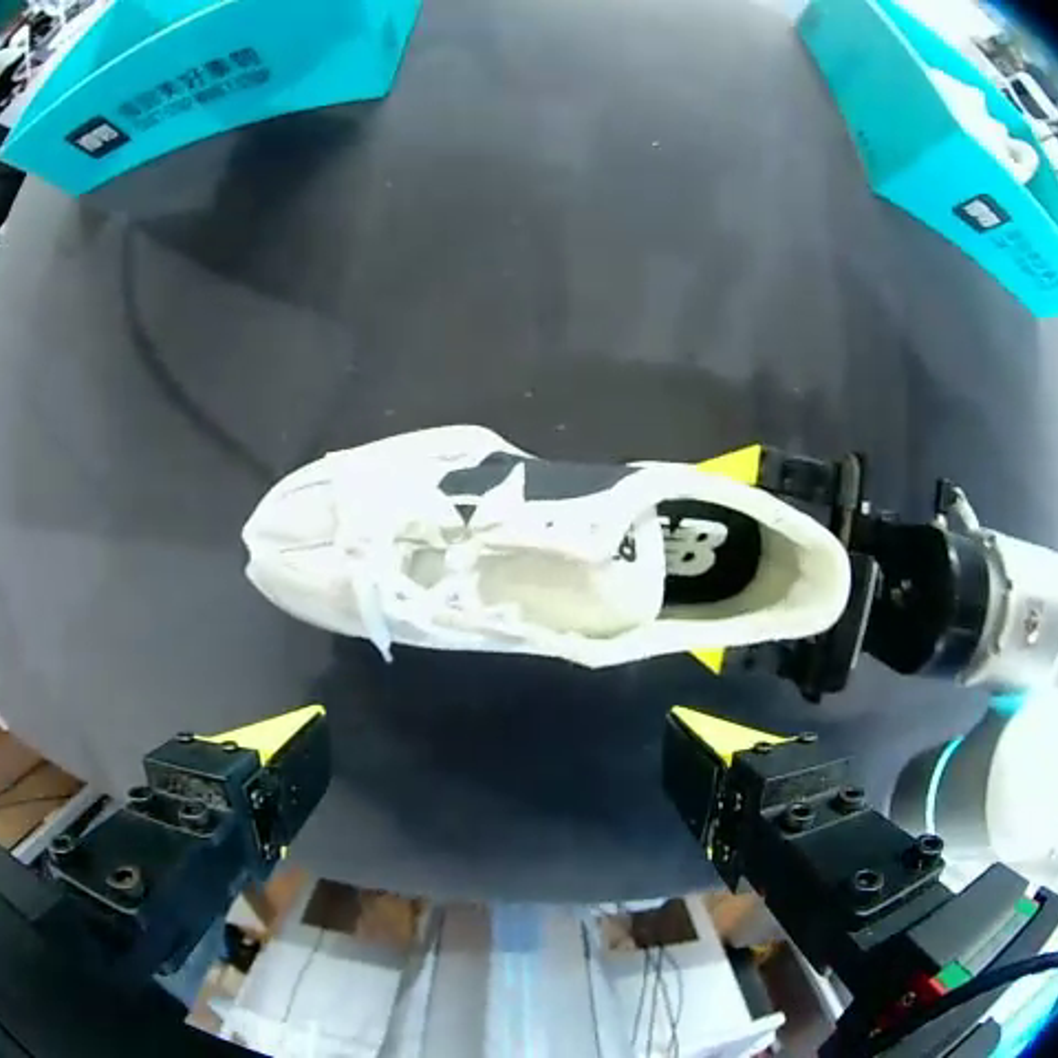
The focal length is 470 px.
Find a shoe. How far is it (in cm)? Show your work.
Position in the image: (441, 538)
Edge pixels: (541, 653), (549, 462)
Apparent span = sqrt((549 - 541)**2 + (653 - 462)**2) = 191 px
Actual span ~ 8.0 cm
Depth = focal length * actual span / apparent span = 470 * 8.0 / 191 = 19.7 cm
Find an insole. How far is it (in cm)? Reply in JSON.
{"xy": [710, 541], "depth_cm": 22.1}
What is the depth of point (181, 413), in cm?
26.1
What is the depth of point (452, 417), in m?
0.259
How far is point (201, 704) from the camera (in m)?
0.291
